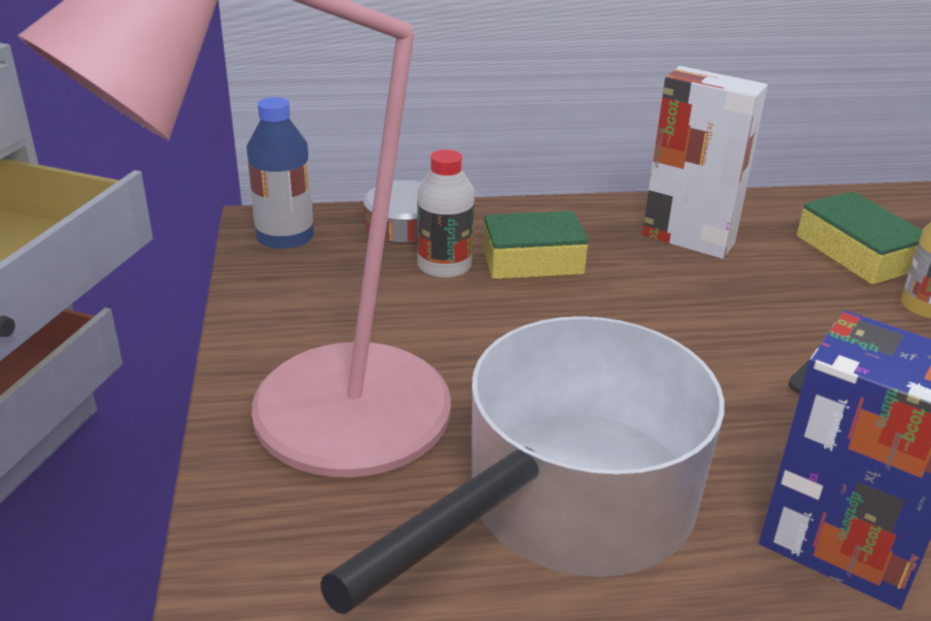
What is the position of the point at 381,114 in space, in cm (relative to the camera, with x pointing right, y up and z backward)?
(-11.4, 26.7, -132.0)

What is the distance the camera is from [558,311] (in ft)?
2.974

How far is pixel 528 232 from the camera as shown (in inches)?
37.32

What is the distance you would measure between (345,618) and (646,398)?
283 mm

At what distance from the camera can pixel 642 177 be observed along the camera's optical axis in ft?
4.676

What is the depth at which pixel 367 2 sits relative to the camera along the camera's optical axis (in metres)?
1.234

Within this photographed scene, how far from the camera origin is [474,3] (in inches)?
49.29

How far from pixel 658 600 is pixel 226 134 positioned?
2.520m

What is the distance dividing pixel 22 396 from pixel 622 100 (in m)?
0.989

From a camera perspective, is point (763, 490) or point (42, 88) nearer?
point (763, 490)

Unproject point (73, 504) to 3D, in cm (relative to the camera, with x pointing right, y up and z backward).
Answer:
(-65.8, -32.5, -162.9)

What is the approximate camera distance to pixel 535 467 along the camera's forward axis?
0.601 m

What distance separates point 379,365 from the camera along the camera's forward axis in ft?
2.629

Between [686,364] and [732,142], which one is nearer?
[686,364]

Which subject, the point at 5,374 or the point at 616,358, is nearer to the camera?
the point at 616,358

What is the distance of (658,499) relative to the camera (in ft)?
2.009

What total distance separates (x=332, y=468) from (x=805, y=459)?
0.326 meters
